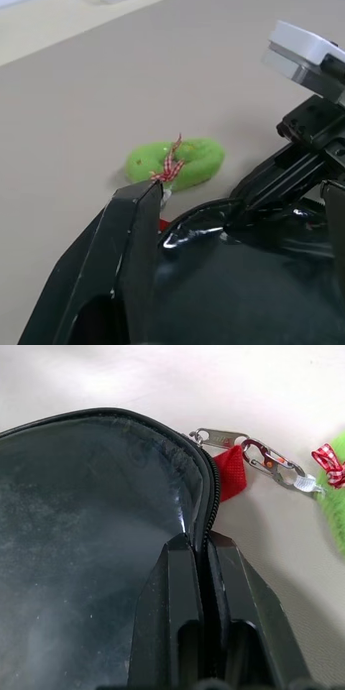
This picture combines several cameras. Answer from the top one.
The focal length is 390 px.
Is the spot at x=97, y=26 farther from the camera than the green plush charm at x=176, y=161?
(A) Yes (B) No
A
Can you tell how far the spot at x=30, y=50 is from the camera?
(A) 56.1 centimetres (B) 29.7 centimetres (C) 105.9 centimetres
A
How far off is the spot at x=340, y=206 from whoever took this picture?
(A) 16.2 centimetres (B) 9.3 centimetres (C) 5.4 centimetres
B
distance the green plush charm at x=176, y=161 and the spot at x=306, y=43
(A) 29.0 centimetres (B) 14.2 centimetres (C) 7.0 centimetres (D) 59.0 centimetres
B
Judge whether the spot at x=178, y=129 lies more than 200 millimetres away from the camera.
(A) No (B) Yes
B
